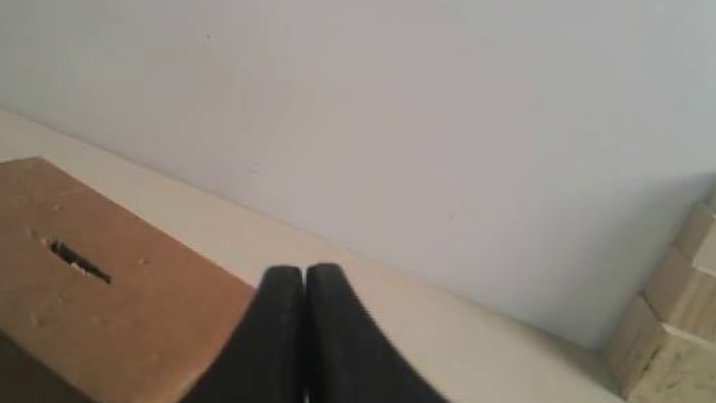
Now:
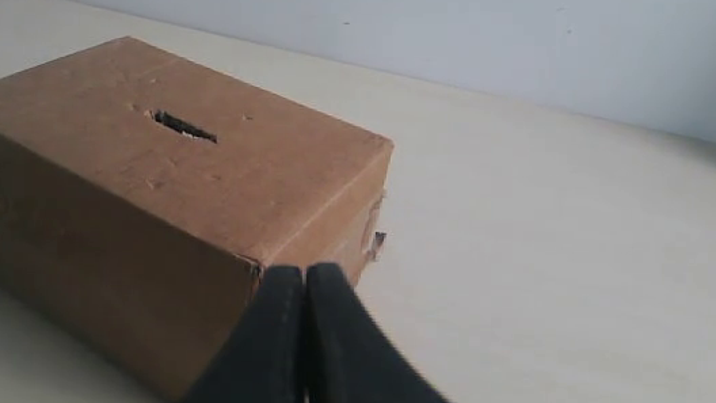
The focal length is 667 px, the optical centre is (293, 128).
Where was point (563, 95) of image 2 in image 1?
[441, 275]
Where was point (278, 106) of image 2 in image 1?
[177, 253]
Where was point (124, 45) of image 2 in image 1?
[33, 165]
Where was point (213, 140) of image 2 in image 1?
[107, 280]
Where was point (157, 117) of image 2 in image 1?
[54, 247]
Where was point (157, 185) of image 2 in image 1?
[41, 322]
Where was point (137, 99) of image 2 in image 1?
[37, 225]
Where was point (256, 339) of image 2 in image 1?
on the gripper
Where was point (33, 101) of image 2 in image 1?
out of view
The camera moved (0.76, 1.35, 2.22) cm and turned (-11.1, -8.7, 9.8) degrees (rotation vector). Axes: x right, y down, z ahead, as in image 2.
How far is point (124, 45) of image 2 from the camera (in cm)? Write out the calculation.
Same point in image 1: (33, 165)
Lens distortion: small
Corrected for the turn = (33, 165) rotated by (11.1, 8.7, -9.8) degrees = (142, 70)
Parallax in y = 70 - 45 = 25 px
Pixels from centre = 70 - 128 = -58 px
Depth = (focal length · move down - pixels from centre · move ahead) / parallax = (667 · 1.35 - (-58) · 2.22) / 25 = (900.45 - (-128.76)) / 25 = 1029.21 / 25 = 41.2 cm
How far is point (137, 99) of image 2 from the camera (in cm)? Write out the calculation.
Same point in image 1: (37, 225)
Lens distortion: small
Corrected for the turn = (37, 225) rotated by (11.1, 8.7, -9.8) degrees = (158, 125)
Parallax in y = 125 - 99 = 26 px
Pixels from centre = 125 - 128 = -3 px
Depth = (focal length · move down - pixels from centre · move ahead) / parallax = (667 · 1.35 - (-3) · 2.22) / 26 = (900.45 - (-6.66)) / 26 = 907.11 / 26 = 34.9 cm
